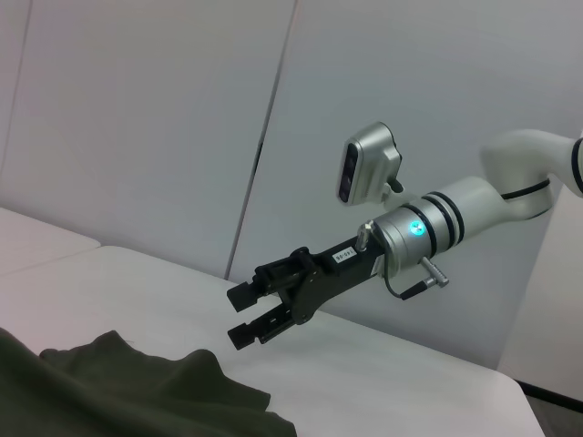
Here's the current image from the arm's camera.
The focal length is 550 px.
Give me the depth of pixel 578,302.
227.1 cm.
Distance from camera to pixel 280,152: does it exceed 60 cm?
Yes.
Does pixel 580,308 sit beyond the 100 cm mark from the camera?
Yes.
From the camera's point of view, is pixel 470,134 or pixel 25,376 farther away?
Pixel 470,134.
Guess how far pixel 25,407 is from the lens.
38.1 cm.
